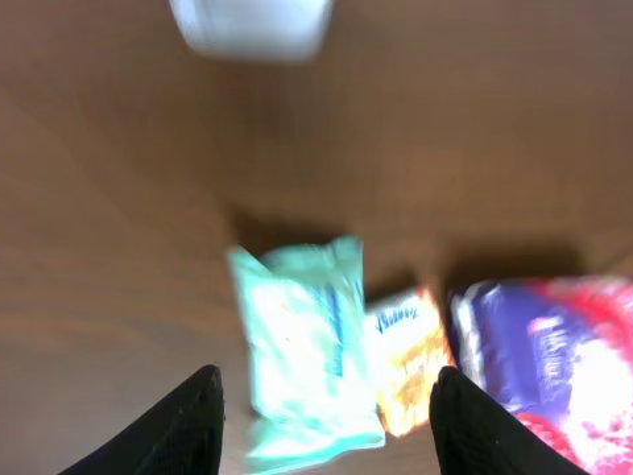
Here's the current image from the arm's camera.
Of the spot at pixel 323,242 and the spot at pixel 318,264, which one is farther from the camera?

The spot at pixel 323,242.

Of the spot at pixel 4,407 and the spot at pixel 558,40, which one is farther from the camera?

The spot at pixel 558,40.

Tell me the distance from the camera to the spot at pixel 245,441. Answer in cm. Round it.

Approximately 24 centimetres.

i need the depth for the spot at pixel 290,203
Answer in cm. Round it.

Approximately 27 centimetres.

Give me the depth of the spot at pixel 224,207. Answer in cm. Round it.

Approximately 26 centimetres.

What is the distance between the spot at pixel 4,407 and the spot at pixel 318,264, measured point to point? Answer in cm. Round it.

Approximately 17 centimetres.

